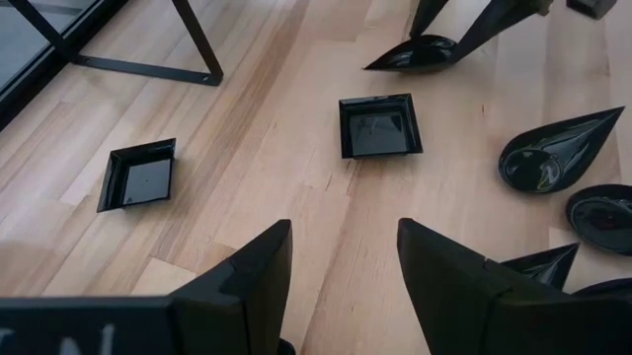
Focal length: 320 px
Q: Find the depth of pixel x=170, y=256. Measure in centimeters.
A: 24.6 cm
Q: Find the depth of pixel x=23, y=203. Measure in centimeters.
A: 29.0 cm
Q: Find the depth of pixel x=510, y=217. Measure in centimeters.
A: 22.6 cm
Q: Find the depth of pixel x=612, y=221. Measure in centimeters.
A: 20.7 cm
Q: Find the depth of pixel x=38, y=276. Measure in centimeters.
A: 25.2 cm
